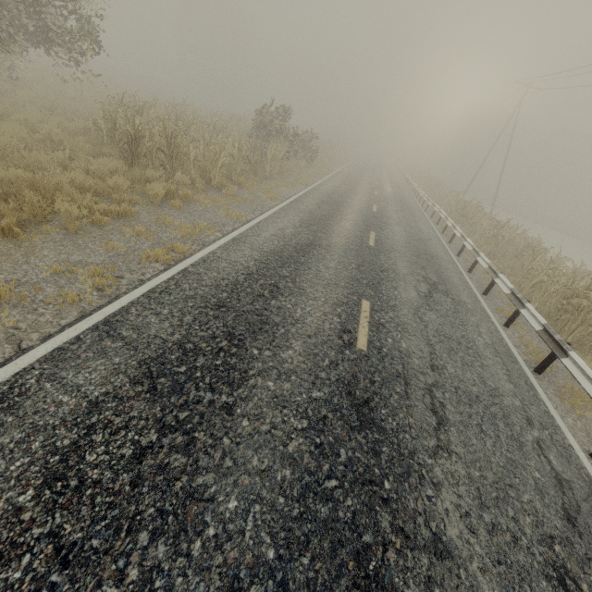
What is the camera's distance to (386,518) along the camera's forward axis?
2789 millimetres

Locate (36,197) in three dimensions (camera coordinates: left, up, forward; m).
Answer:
(4.94, 1.88, 5.64)

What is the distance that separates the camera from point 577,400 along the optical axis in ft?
19.1

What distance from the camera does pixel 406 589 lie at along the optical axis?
93.7 inches

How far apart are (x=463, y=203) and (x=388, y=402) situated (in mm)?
18717

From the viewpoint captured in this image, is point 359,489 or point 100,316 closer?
point 359,489

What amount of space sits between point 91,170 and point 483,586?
11.2 metres

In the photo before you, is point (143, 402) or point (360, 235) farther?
point (360, 235)

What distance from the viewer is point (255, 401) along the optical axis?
3457mm

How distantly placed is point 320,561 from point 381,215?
46.6 feet

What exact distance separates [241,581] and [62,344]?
3084 mm

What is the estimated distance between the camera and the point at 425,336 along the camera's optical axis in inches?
233

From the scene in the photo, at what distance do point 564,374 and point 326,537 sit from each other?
748 centimetres

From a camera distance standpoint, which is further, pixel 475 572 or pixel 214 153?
pixel 214 153

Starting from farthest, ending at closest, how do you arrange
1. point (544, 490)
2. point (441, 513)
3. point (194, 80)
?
point (194, 80), point (544, 490), point (441, 513)

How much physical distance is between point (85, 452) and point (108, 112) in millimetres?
12967

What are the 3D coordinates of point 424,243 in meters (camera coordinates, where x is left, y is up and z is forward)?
(-5.44, 2.22, 12.58)

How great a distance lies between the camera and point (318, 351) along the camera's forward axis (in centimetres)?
455

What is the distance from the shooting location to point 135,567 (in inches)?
80.7

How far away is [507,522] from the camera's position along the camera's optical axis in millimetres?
3146

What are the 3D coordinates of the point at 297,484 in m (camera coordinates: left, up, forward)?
(-0.01, -1.79, 2.81)

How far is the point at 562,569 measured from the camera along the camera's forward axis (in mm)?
2926

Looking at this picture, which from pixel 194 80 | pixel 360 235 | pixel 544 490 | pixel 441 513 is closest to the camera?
pixel 441 513
